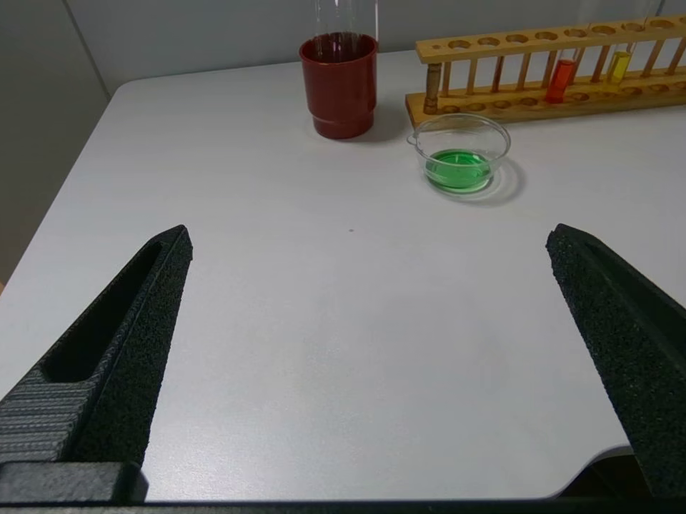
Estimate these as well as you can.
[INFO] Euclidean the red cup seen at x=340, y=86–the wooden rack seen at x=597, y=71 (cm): 28.5
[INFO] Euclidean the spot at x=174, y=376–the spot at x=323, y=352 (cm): 10.6
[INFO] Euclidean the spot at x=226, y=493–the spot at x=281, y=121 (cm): 40.7
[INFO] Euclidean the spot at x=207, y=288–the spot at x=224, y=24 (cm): 43.8
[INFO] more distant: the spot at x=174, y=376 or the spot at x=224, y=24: spot at x=224, y=24
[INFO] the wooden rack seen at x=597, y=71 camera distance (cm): 50.3
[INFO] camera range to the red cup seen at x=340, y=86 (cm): 46.5
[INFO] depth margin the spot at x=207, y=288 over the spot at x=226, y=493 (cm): 11.1
